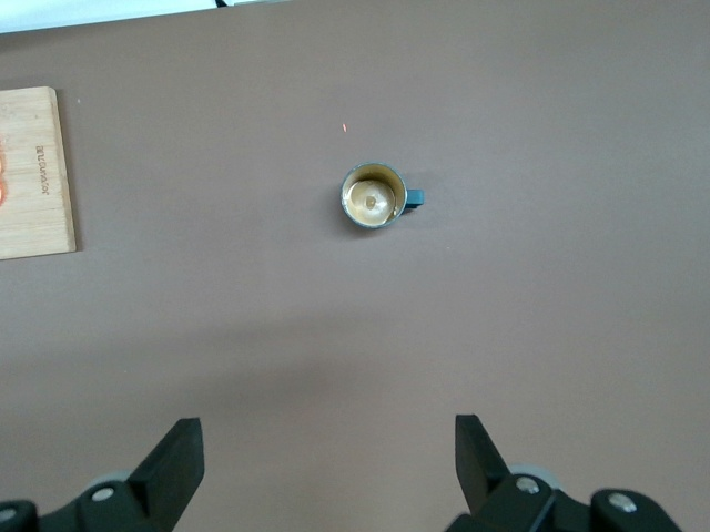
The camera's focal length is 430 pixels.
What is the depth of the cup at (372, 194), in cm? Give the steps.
True span ≈ 9.1 cm
Opposite edges: (345, 212), (402, 177)
Span in pixels = √((402 - 345)² + (212 - 177)²) = 67 px
Depth = focal length · true span / span in pixels = 430 · 9.1 / 67 = 58.4 cm
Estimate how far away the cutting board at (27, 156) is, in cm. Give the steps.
True span ≈ 23.8 cm
Opposite edges: (21, 89), (38, 254)
Span in pixels = √((38 - 21)² + (254 - 89)²) = 166 px
Depth = focal length · true span / span in pixels = 430 · 23.8 / 166 = 61.7 cm
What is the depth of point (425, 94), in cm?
62.2
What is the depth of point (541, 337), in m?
0.631
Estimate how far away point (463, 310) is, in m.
0.631
